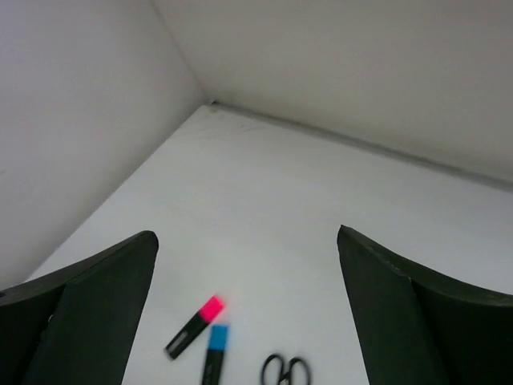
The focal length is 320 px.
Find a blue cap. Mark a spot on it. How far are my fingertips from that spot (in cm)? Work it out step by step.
Where the fingertips would meet: pixel (246, 235), depth: about 14.9 cm
Blue cap: pixel (220, 330), depth: about 44.2 cm
Ahead = object depth - fingertip depth = 44.2 - 14.9 = 29.3 cm
Right of the fingertips: about -4.8 cm
Down from the fingertips: about 17.1 cm
Distance = sqrt(ahead^2 + right^2 + down^2) = sqrt(29.3^2 + (-4.8)^2 + 17.1^2) = 34.3 cm
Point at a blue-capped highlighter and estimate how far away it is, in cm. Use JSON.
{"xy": [214, 357], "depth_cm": 42.2}
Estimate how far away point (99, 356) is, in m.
0.10
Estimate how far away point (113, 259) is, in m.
0.10
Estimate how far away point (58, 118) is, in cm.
62.6
